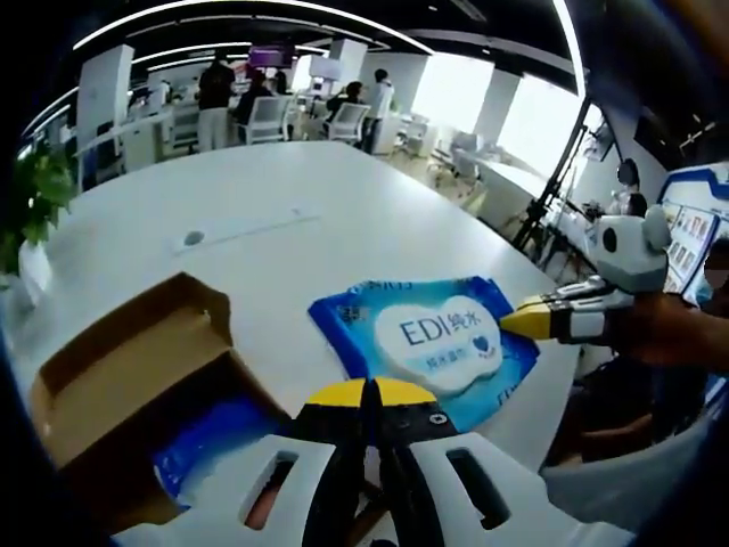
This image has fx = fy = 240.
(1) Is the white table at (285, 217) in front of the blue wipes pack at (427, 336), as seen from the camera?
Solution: no
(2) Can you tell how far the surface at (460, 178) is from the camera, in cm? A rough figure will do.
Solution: about 337 centimeters
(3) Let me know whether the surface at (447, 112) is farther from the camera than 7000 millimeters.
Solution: no
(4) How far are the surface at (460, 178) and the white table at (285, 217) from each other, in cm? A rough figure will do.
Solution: about 357 centimeters
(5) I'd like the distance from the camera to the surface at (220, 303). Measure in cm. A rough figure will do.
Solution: about 16 centimeters
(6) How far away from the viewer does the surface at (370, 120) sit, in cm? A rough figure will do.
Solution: about 306 centimeters
